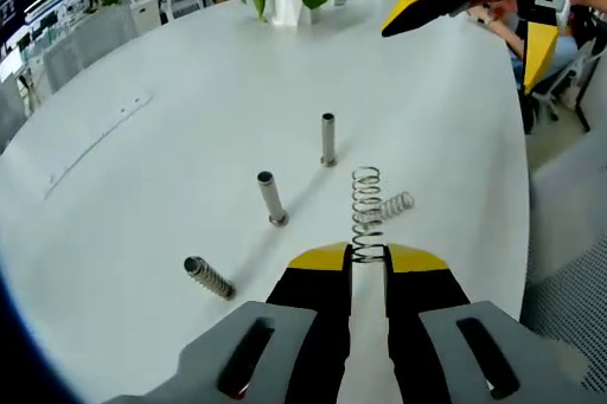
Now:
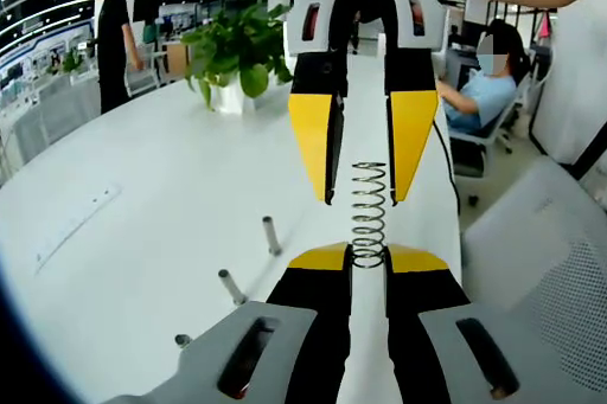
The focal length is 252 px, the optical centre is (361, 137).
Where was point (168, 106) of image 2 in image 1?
[215, 19]
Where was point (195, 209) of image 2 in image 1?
[237, 112]
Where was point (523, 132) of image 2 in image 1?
[570, 102]
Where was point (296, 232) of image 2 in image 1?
[354, 146]
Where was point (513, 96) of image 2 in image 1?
[572, 60]
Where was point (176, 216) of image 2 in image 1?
[214, 119]
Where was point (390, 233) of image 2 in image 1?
[459, 159]
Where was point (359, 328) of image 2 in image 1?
hidden
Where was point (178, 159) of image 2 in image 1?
[223, 65]
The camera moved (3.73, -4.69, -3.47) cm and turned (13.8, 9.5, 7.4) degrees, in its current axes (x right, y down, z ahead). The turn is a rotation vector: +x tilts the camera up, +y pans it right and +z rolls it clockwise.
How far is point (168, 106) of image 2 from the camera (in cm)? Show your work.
Match in image 1: (215, 19)
Lens distortion: too large to triangulate
Depth by eye ≈ 67.4 cm
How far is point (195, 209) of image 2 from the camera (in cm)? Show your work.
Match in image 1: (237, 112)
Lens distortion: too large to triangulate
Depth by eye ≈ 31.3 cm
